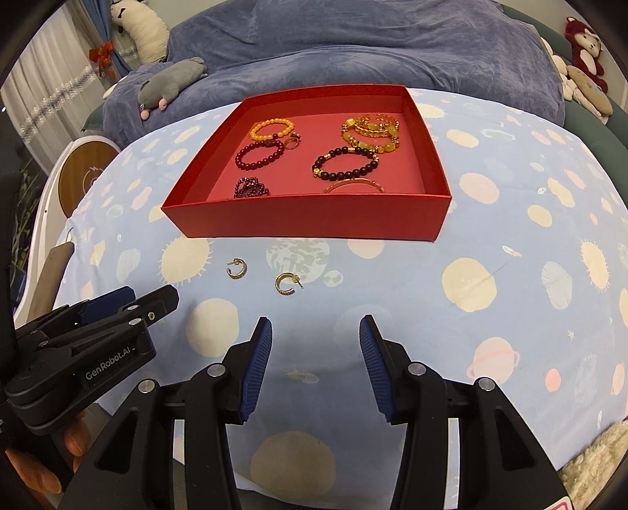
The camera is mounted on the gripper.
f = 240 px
### Find the distance between the surface at (268, 252) and the camera.
20.0 cm

### Say how far the red box seen at (306, 220) is from the bedsheet seen at (491, 314).
15.6 cm

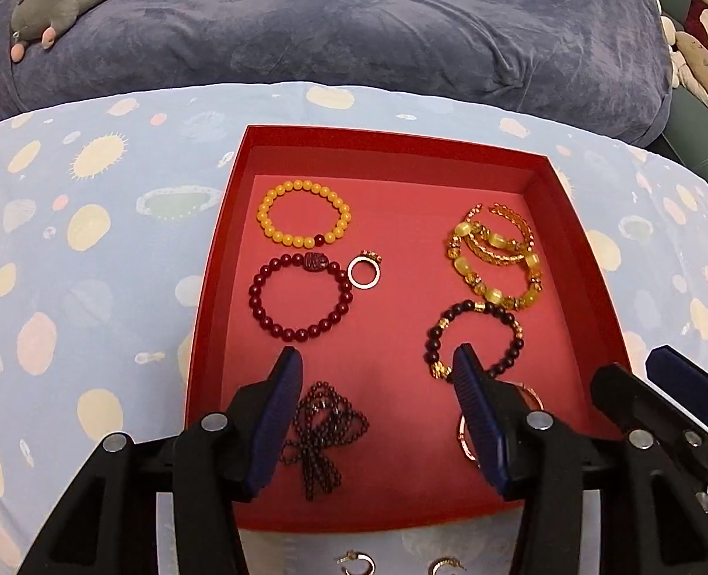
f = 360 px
### Find the distance between the red tray seen at (393, 139) and the camera.
24.2 cm

### Say how far the surface at (464, 547) is from the red tray seen at (393, 139).
27.1 cm

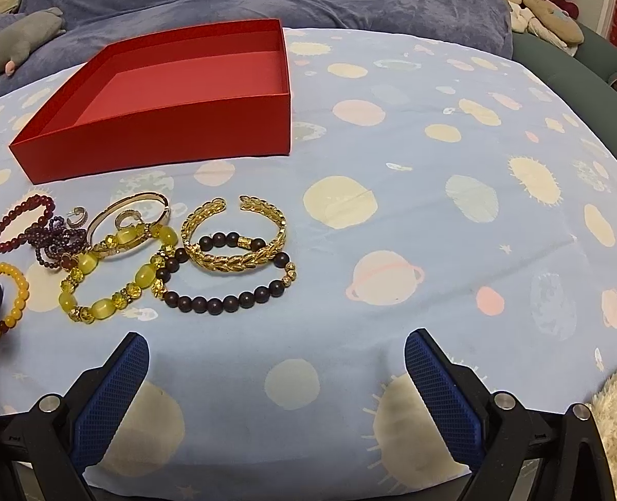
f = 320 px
### Find the distance between the gold leaf cuff seen at (234, 261) and the camera.
15.5 cm

### Say how far the empty red box seen at (173, 108) is from the gold leaf cuff seen at (234, 261).
11.4 cm

